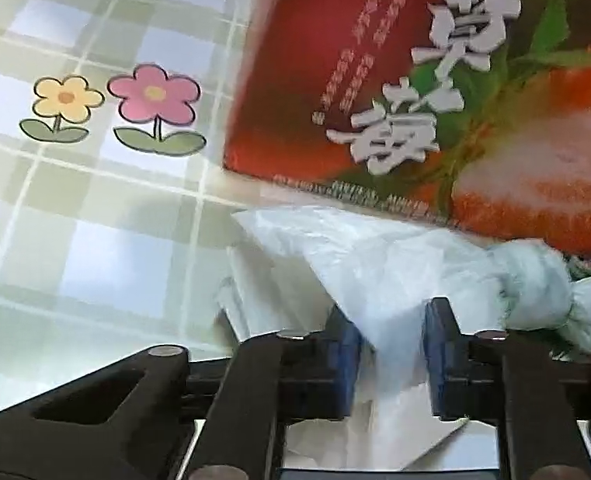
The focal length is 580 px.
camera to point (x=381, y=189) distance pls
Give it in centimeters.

22.3 cm

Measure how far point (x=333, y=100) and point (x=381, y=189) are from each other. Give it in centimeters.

4.7 cm

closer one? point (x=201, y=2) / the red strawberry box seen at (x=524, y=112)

the red strawberry box seen at (x=524, y=112)

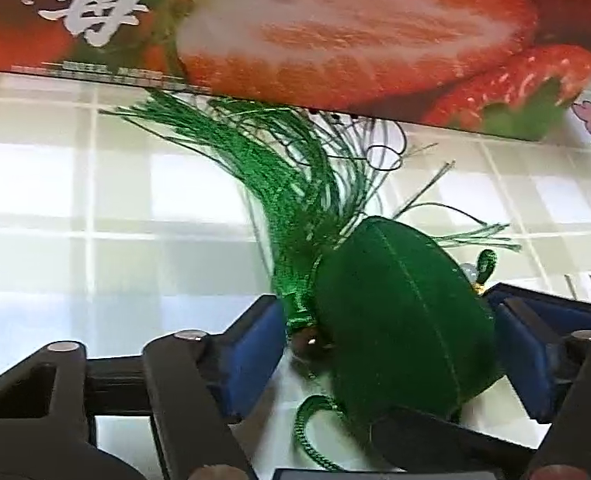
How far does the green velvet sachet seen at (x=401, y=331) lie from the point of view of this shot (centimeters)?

13.6 cm

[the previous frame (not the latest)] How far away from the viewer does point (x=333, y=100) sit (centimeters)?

19.1 cm

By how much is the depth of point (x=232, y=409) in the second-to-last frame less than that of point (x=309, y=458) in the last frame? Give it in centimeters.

8.6 cm

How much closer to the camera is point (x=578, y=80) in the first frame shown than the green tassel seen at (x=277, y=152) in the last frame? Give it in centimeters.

5.3 cm

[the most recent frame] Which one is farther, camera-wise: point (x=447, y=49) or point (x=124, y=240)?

point (x=447, y=49)

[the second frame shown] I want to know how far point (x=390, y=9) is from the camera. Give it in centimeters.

20.6 cm

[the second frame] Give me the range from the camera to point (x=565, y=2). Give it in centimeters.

21.1 cm

